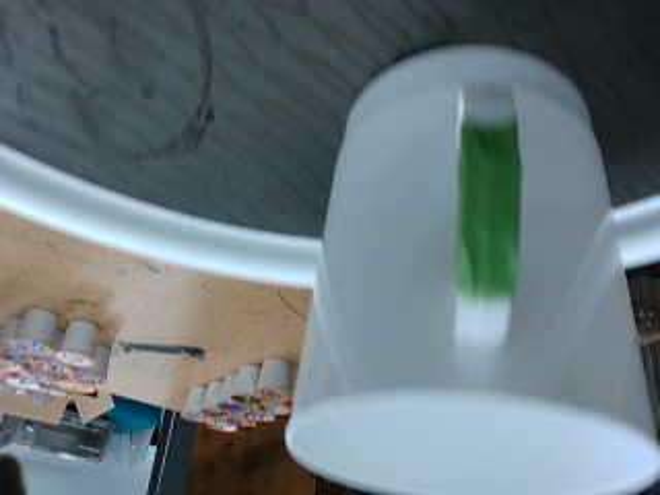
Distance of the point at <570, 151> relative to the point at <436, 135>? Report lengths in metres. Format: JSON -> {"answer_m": 0.029}
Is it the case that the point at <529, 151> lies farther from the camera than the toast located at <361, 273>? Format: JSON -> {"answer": null}
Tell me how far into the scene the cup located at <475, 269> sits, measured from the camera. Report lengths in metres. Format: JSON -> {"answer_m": 0.086}
